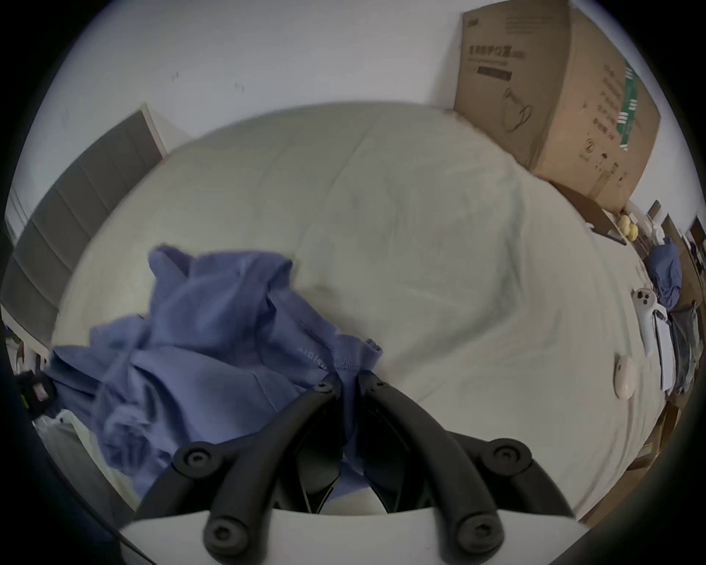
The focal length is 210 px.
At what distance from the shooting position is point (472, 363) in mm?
151

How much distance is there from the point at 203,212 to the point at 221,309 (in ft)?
0.73

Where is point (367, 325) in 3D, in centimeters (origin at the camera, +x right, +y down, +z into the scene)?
(1.2, 3.6, 17.2)

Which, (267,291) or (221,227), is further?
(221,227)

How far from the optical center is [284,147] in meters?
0.36

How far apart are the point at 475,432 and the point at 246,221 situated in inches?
13.16

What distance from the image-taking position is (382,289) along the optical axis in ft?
0.62

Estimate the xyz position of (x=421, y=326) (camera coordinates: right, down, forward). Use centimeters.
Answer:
(5.9, 3.7, 17.0)

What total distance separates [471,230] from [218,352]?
29.7 centimetres

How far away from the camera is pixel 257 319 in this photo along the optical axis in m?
0.16

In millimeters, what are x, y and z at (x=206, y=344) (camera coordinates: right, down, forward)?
(-122, 51, 141)

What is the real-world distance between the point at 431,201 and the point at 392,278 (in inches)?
5.41

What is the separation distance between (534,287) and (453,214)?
136 millimetres

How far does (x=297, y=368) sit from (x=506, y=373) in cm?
17.8

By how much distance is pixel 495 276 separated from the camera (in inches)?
7.58

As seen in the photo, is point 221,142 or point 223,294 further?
point 221,142

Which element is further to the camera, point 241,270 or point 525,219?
point 525,219

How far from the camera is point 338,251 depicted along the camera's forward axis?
21.2cm

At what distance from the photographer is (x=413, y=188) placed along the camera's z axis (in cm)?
26.8

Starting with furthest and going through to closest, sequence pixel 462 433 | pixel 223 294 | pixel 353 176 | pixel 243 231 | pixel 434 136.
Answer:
pixel 434 136 > pixel 353 176 > pixel 243 231 > pixel 223 294 > pixel 462 433

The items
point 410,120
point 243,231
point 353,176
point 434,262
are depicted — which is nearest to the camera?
point 434,262

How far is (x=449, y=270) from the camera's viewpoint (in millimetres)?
197

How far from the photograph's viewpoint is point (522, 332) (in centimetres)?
16.0
